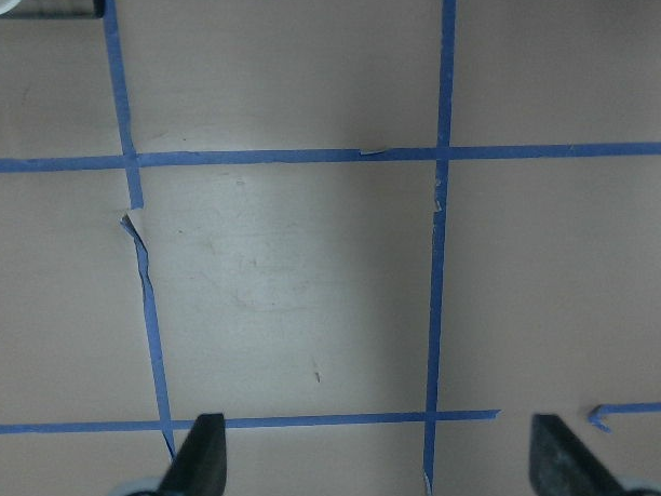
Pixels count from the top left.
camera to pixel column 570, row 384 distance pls 45.5 centimetres
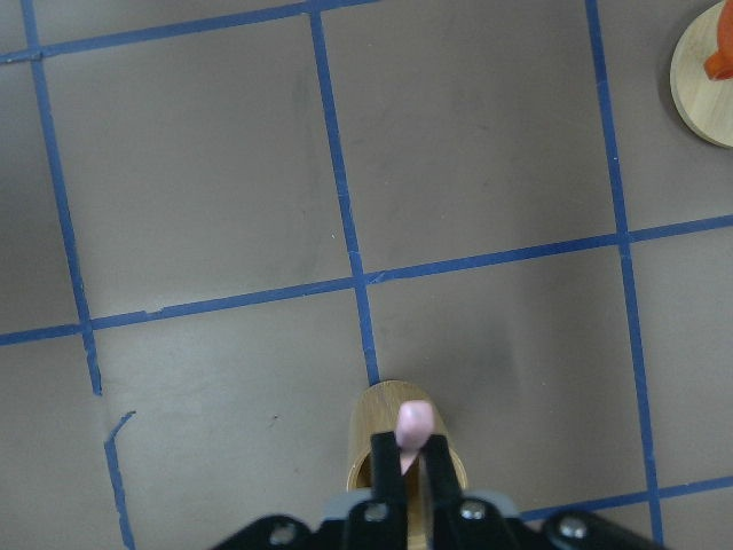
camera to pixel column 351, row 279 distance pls 47.2 centimetres
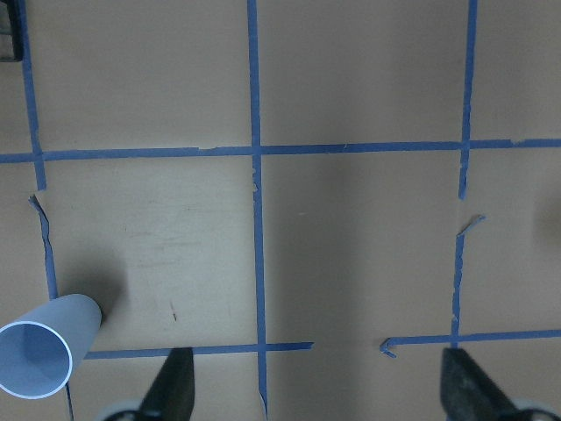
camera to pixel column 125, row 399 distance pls 50.2 centimetres
